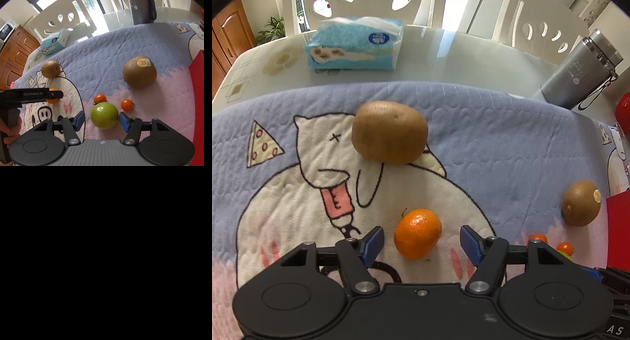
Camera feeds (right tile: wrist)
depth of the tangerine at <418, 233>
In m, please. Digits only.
0.136
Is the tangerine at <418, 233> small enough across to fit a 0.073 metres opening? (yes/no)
Yes.
